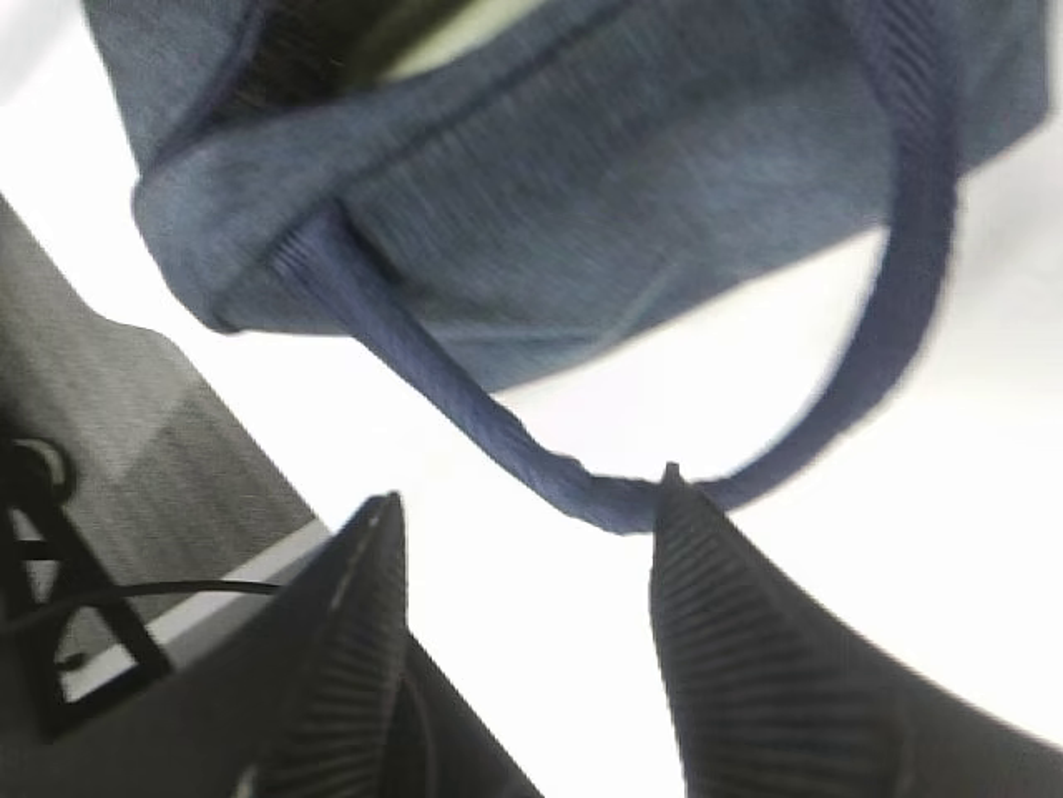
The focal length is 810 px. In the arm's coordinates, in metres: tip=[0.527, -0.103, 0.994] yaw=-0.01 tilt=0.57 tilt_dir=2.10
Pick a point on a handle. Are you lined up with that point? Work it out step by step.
Handle: pixel (547, 472)
Where the gripper would land: (609, 499)
Offset right in the image ≈ -0.011 m
Offset up in the image ≈ 0.006 m
Image right, in the arm's axes = (cos(yaw), sin(yaw)) = (cos(-0.01), sin(-0.01)) = (1.000, -0.010)
Image up, in the arm's axes = (-sin(yaw), cos(yaw)) = (0.010, 1.000)
Move = offset right × image right + offset up × image up = -0.011 × (1.000, -0.010) + 0.006 × (0.010, 1.000) = (-0.011, 0.006) m
New position = tip + move = (0.527, -0.103) + (-0.011, 0.006) = (0.516, -0.097) m
Distance to move = √((-0.011)² + 0.006²) = 0.013 m
Lined up (within 0.02 m)? 0.013 < 0.02, so yes
